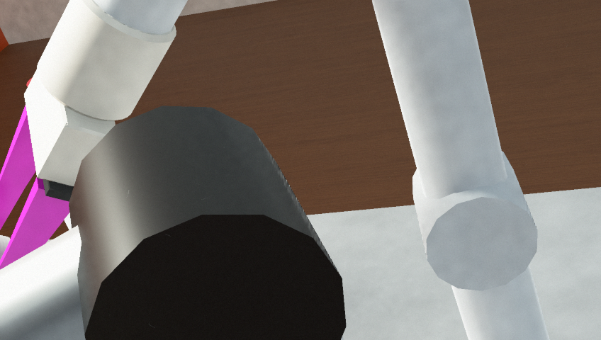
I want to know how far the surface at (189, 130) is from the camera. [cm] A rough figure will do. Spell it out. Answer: Thirty-two centimetres.
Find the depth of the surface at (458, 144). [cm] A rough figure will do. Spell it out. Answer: Sixty-three centimetres.
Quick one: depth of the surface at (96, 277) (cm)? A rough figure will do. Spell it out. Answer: Twenty-eight centimetres.
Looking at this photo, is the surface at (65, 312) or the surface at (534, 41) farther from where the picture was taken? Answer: The surface at (534, 41).
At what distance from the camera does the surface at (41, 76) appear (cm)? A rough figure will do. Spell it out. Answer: Sixty centimetres.
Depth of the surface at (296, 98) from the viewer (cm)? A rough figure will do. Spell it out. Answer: Three hundred forty-nine centimetres.
